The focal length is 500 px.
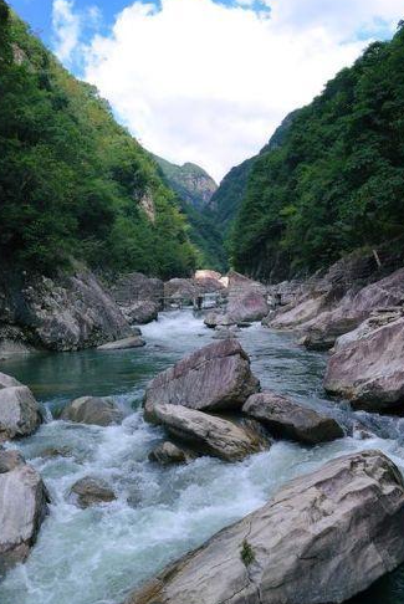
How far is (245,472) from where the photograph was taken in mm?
8240

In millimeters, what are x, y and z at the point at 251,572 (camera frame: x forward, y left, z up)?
(4760, -482, -2622)

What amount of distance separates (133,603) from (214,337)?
21.2m

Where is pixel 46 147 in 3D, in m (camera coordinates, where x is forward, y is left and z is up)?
(28.06, 8.75, 8.70)

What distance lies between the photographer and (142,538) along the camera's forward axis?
21.7 feet

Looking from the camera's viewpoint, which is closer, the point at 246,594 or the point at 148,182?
the point at 246,594

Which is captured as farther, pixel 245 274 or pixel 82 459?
pixel 245 274

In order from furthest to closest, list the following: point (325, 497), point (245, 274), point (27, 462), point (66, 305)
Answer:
point (245, 274) → point (66, 305) → point (27, 462) → point (325, 497)

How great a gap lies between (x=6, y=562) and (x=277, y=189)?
198ft

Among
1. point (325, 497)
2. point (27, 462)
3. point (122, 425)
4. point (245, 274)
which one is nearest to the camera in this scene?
point (325, 497)

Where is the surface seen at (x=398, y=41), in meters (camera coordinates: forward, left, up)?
(24.33, -9.42, 12.49)

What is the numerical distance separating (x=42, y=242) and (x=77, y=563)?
19.3 m

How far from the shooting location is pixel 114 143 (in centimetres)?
7278

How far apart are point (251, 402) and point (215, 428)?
1350 millimetres

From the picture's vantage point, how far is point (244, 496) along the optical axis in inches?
298

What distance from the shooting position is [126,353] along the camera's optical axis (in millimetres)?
21741

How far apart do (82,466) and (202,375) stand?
3.38m

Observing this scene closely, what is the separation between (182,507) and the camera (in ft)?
24.3

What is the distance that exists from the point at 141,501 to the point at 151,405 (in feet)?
11.9

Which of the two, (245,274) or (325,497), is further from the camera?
(245,274)

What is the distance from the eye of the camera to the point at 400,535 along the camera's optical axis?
5.49 meters

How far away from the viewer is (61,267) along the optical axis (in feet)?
82.4

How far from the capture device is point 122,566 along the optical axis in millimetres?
6014
